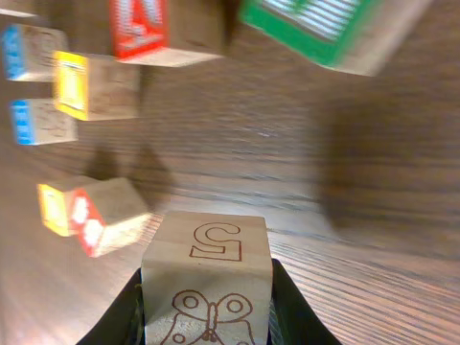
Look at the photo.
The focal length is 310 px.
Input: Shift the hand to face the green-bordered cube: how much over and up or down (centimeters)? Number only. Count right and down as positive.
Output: [3.2, -7.0]
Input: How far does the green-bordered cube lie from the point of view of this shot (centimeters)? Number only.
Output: 6.5
